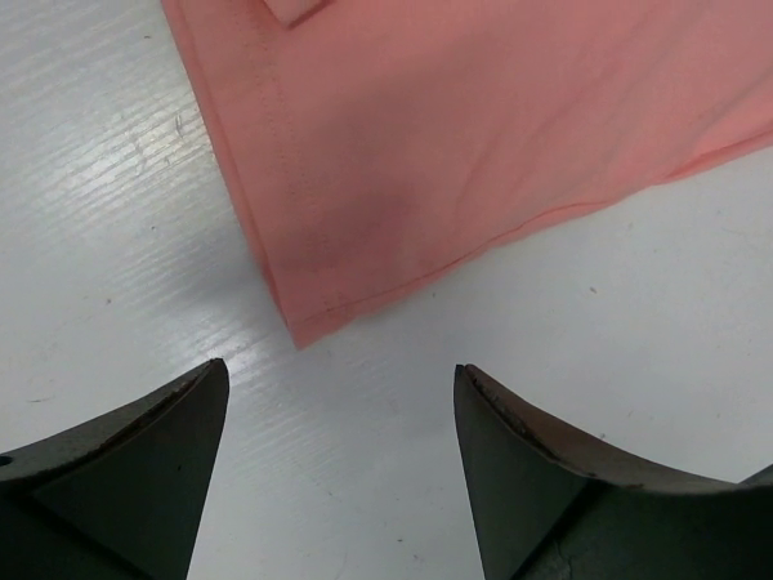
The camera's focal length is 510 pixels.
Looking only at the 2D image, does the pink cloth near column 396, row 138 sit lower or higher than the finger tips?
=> The pink cloth near column 396, row 138 is higher in the 2D image.
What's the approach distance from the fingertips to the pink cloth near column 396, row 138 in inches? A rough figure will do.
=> Roughly 4 inches ahead of the tips.
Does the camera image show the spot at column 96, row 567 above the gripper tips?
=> No.
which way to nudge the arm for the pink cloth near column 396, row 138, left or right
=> Pretty sure it's right.
